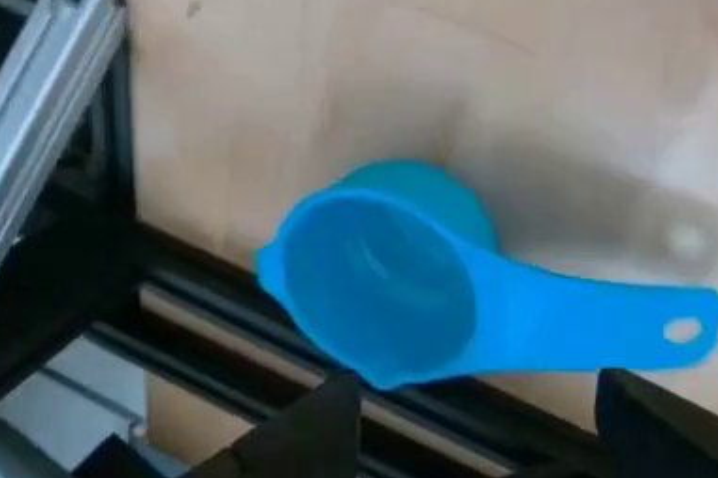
> Suppose a caption reads 'the handle near (622,324) appears on the right side of the cup near (434,315)'. Is the caption correct? Format: JSON
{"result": "yes"}
> Suppose a hand presses on the camera-view right side of the handle near (622,324) and shoves it sideways; will the handle near (622,324) go away from the gripper or toward the gripper? Format: JSON
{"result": "toward the gripper"}
